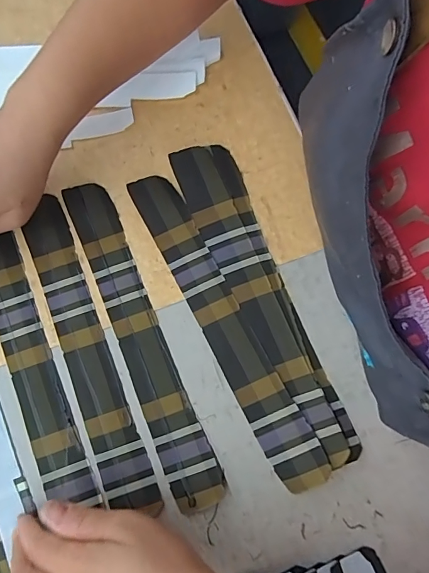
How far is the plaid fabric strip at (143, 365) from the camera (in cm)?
32.8
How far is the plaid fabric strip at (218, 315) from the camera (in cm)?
32.1
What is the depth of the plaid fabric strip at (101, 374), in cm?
33.2
